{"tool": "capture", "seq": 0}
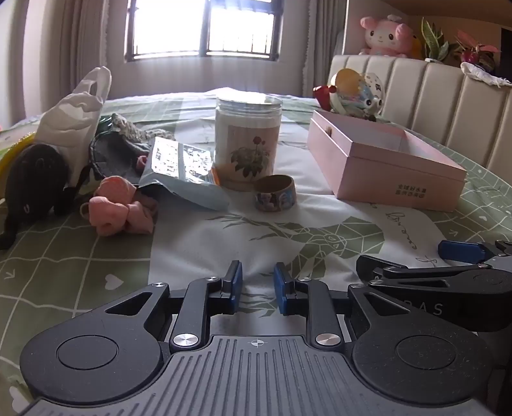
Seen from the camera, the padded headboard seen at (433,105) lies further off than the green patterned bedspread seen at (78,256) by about 51.8 cm.
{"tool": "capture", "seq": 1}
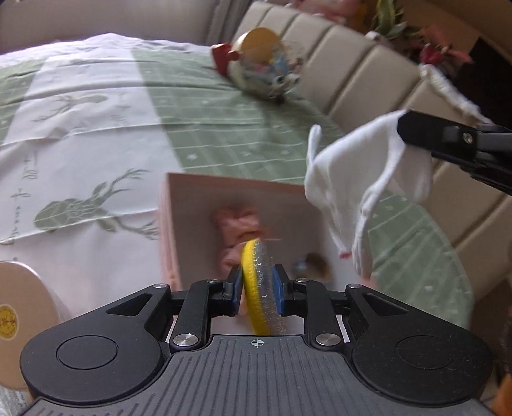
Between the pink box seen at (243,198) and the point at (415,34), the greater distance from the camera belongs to the point at (415,34).
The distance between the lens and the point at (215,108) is 49.8 cm.
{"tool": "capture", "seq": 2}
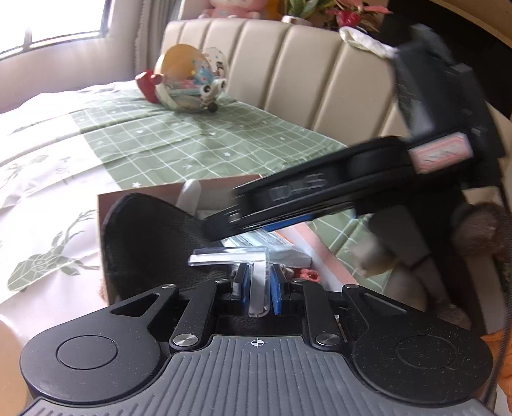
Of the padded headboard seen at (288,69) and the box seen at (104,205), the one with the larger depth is the padded headboard.
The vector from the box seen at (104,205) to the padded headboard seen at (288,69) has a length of 67.2 cm.
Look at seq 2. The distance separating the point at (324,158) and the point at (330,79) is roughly 63.4 cm.
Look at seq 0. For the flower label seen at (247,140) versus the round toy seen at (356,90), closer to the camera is the flower label.
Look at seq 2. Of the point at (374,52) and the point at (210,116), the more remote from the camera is the point at (210,116).
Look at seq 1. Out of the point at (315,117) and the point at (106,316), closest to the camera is the point at (106,316).
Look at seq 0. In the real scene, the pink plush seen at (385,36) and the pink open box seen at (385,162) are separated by 143.5 cm, point to point.
